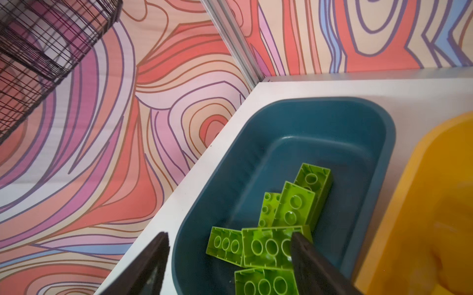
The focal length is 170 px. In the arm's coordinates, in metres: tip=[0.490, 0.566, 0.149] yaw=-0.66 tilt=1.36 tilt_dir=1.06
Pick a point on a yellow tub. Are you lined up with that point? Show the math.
Yellow tub: pixel (419, 256)
Where the gripper would land, going straight down: (288, 279)
Error right in the picture ~ 0.098 m
Error up in the picture ~ 0.004 m
Picture right, in the arm's axes = (cos(yaw), sin(yaw)) = (cos(-0.66), sin(-0.66)) = (0.790, -0.613)
Picture up, in the arm's axes = (-sin(yaw), cos(yaw)) = (0.613, 0.790)
Move = error right * picture right + error up * picture up = 0.098 * (0.790, -0.613) + 0.004 * (0.613, 0.790) = (0.080, -0.057) m
Goal = tip + move = (0.490, 0.566) + (0.080, -0.057) = (0.570, 0.509) m
Distance to move = sqrt(0.080**2 + (-0.057)**2) = 0.098 m
Lined up (within 0.02 m)? 0.098 >= 0.02, so no
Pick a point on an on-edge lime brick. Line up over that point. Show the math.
On-edge lime brick: pixel (225, 242)
Where the gripper would land, going straight down: (288, 279)
Error right in the picture ~ -0.069 m
Error up in the picture ~ 0.044 m
Picture right, in the arm's axes = (cos(yaw), sin(yaw)) = (cos(-0.66), sin(-0.66)) = (0.790, -0.613)
Picture up, in the arm's axes = (-sin(yaw), cos(yaw)) = (0.613, 0.790)
Move = error right * picture right + error up * picture up = -0.069 * (0.790, -0.613) + 0.044 * (0.613, 0.790) = (-0.028, 0.077) m
Goal = tip + move = (0.490, 0.566) + (-0.028, 0.077) = (0.462, 0.643) m
Distance to move = sqrt((-0.028)**2 + 0.077**2) = 0.082 m
Lined up already (within 0.02 m)? 0.082 >= 0.02, so no
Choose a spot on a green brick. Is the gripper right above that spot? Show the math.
Green brick: pixel (255, 281)
Where the gripper would land, going straight down: (288, 279)
Error right in the picture ~ -0.034 m
Error up in the picture ~ 0.004 m
Picture right, in the arm's axes = (cos(yaw), sin(yaw)) = (cos(-0.66), sin(-0.66)) = (0.790, -0.613)
Picture up, in the arm's axes = (-sin(yaw), cos(yaw)) = (0.613, 0.790)
Move = error right * picture right + error up * picture up = -0.034 * (0.790, -0.613) + 0.004 * (0.613, 0.790) = (-0.024, 0.024) m
Goal = tip + move = (0.490, 0.566) + (-0.024, 0.024) = (0.466, 0.590) m
Distance to move = sqrt((-0.024)**2 + 0.024**2) = 0.034 m
Lined up (within 0.02 m)? 0.034 >= 0.02, so no
